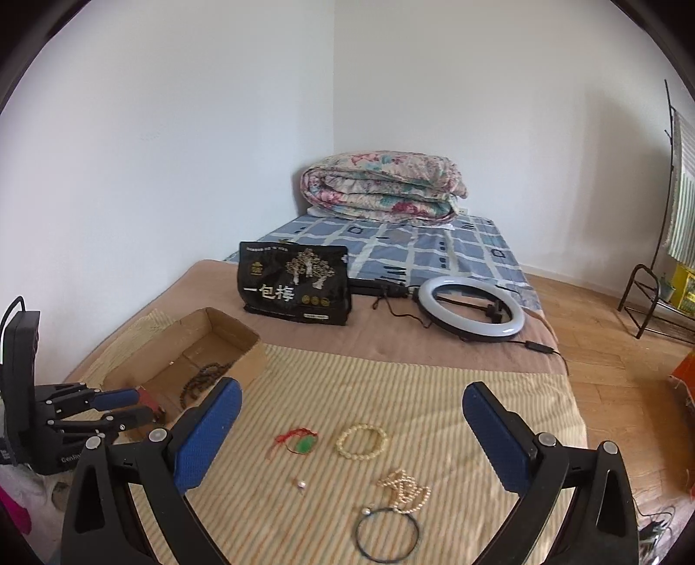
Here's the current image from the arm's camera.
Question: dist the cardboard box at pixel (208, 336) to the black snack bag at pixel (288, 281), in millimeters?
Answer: 193 mm.

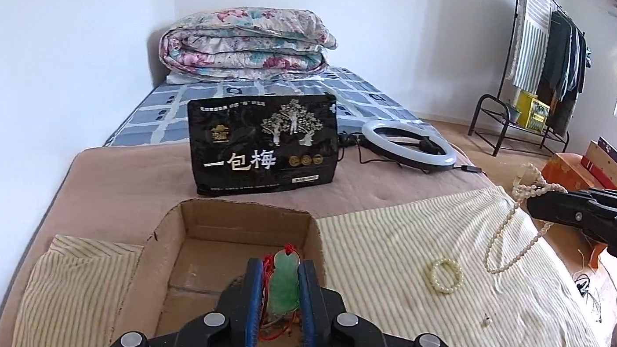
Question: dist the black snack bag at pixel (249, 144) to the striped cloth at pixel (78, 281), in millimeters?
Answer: 316 mm.

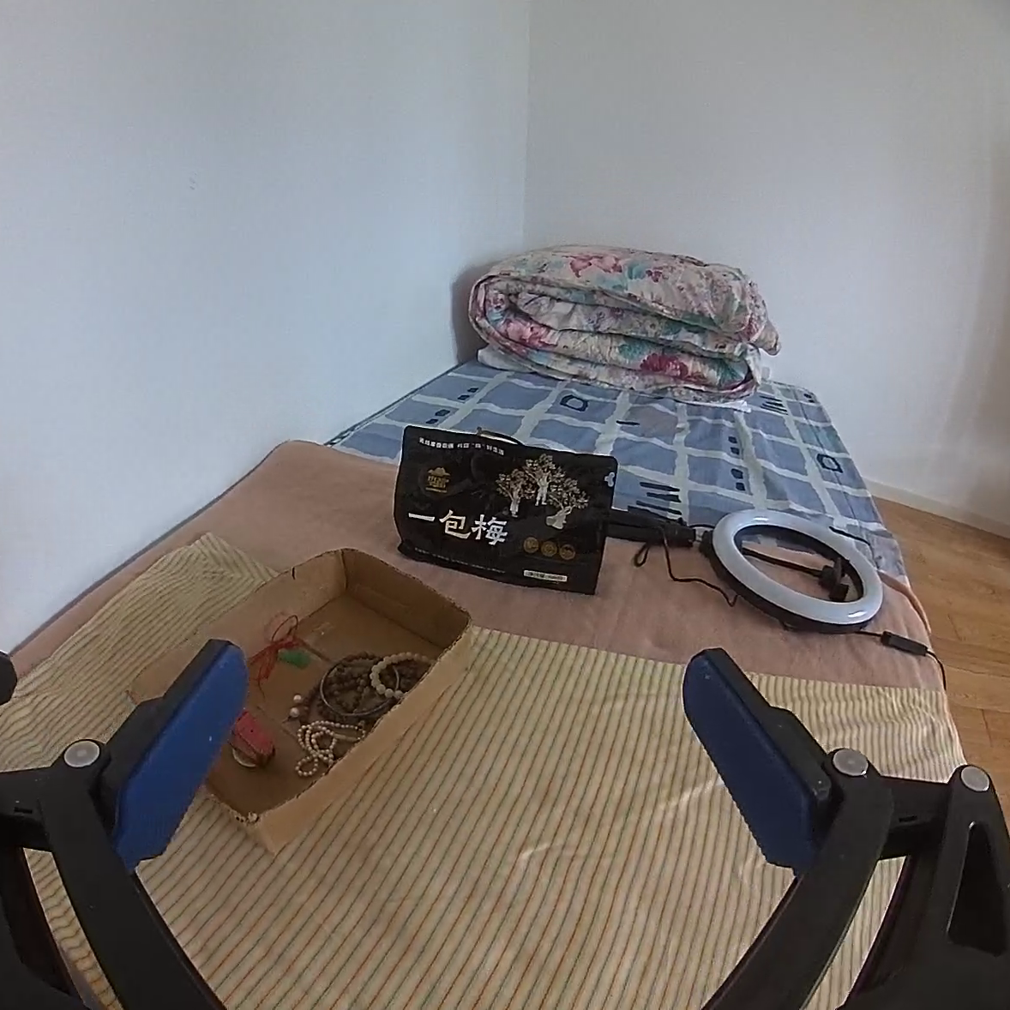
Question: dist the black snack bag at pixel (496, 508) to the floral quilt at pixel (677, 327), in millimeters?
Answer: 805 mm.

